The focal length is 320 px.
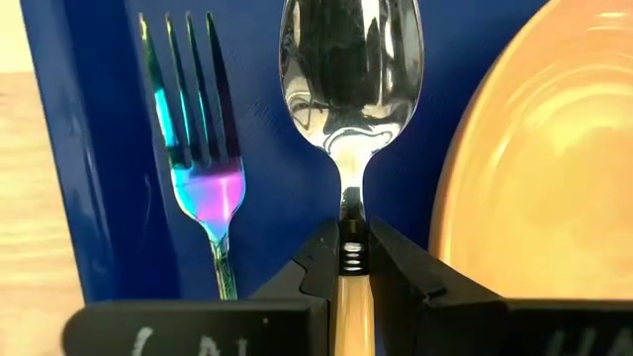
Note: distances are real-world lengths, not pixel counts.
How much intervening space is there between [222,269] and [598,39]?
17.3 centimetres

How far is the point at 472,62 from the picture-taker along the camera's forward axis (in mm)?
143

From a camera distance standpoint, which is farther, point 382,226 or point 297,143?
point 297,143

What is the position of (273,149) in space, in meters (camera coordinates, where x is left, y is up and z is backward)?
(0.017, 0.012, -0.121)

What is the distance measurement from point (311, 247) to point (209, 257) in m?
0.054

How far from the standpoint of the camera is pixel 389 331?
0.246 ft

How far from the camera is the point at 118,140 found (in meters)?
0.105

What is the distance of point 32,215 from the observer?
10.3 cm

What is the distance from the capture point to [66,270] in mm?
106

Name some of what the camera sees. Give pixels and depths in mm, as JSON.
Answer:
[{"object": "spoon", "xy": [352, 68], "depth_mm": 92}, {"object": "fork", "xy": [198, 148], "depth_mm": 114}]

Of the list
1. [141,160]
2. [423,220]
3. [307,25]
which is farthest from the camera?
[423,220]

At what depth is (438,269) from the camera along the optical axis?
0.069m

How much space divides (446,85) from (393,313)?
107 mm

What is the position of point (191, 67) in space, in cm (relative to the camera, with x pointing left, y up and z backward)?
(4.5, 4.0, -11.3)

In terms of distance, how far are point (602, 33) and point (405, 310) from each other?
0.143m

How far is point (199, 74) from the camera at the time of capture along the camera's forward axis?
0.373 feet

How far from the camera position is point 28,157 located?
0.103 meters

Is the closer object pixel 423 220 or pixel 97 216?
pixel 97 216
